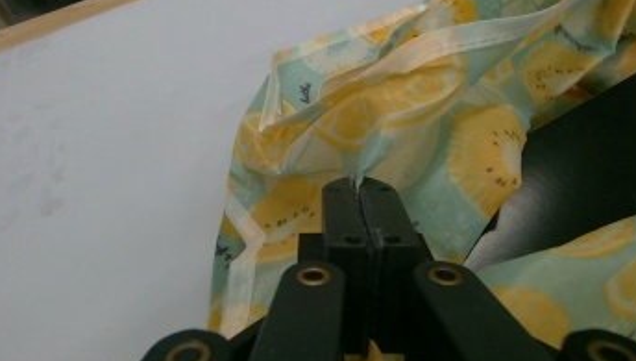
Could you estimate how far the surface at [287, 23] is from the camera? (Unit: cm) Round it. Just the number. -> 35
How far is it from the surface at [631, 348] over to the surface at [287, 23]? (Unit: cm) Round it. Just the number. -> 34
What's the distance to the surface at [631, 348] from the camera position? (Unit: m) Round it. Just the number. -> 0.06
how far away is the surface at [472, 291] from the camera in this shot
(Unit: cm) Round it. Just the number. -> 7
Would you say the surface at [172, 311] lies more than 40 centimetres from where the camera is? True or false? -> false
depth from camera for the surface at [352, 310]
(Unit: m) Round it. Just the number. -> 0.08
